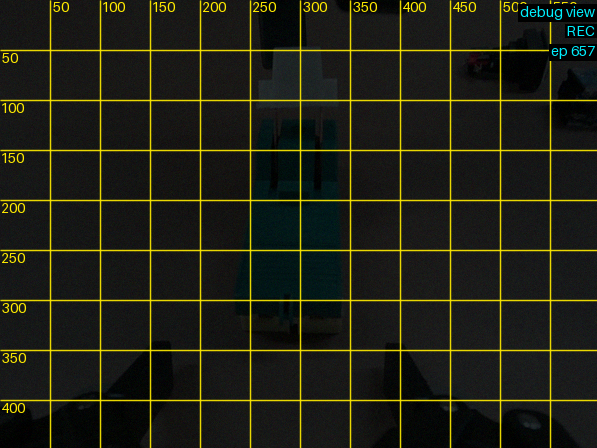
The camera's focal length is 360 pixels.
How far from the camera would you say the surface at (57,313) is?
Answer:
Around 170 millimeters.
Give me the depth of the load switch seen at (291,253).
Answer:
Around 155 millimeters.
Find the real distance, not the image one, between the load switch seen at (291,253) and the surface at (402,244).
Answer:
Around 71 millimeters.
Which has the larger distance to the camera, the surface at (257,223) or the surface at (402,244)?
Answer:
The surface at (402,244).
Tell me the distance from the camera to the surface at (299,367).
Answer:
Around 151 millimeters.
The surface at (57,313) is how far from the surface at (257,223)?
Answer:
Around 105 millimeters.
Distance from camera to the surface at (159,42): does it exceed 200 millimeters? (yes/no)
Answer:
Yes.
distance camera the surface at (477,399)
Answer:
Around 141 millimeters.
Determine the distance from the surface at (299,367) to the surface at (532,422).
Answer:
Around 84 millimeters.
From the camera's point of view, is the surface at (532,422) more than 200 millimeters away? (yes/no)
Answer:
No.
